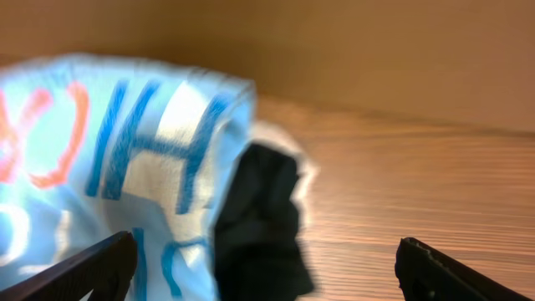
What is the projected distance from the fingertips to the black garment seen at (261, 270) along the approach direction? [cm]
About 5.5 cm, forward only.
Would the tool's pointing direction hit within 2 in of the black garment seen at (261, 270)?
no
